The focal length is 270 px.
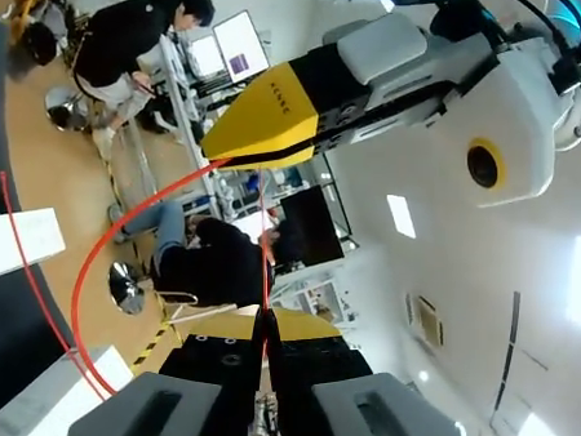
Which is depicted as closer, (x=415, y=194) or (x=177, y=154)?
(x=415, y=194)

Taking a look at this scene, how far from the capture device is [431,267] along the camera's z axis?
309.7cm

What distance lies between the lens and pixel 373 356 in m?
4.846

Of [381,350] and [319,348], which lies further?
[381,350]

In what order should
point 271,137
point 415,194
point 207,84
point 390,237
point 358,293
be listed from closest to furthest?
point 271,137
point 207,84
point 415,194
point 390,237
point 358,293

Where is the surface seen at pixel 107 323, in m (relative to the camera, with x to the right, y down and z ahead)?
(-1.022, 0.640, 1.223)

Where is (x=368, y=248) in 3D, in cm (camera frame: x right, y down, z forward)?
(145.1, 57.8, 490.4)

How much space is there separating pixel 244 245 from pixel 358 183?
3977 mm

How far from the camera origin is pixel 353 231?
19.815ft

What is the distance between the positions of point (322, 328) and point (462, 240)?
8.982 ft

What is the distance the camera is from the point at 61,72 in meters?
1.192

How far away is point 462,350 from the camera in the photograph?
263.3 centimetres

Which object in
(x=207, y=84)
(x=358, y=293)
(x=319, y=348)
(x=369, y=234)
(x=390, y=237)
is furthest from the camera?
(x=369, y=234)

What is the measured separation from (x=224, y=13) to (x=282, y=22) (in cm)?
113.2

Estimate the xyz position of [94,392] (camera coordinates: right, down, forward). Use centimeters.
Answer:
(-23.3, 23.0, 22.1)

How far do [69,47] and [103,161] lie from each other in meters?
1.007

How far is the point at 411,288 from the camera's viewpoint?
399.9 centimetres

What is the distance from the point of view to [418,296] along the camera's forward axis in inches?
148.39

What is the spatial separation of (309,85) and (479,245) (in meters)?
2.560

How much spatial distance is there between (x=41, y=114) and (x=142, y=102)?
27.00 inches

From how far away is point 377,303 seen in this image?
15.809ft

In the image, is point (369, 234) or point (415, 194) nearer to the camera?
point (415, 194)

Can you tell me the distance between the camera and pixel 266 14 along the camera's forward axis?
3.036m
